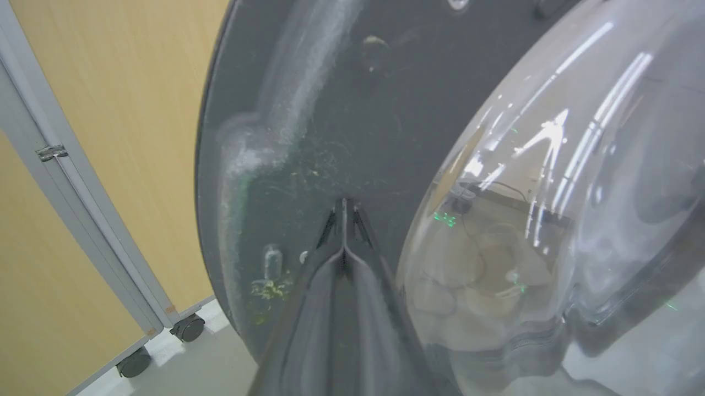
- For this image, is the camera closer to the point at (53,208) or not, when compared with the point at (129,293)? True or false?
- True.
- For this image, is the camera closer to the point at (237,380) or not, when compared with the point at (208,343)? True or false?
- True.
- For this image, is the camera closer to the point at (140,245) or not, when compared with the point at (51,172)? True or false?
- False.
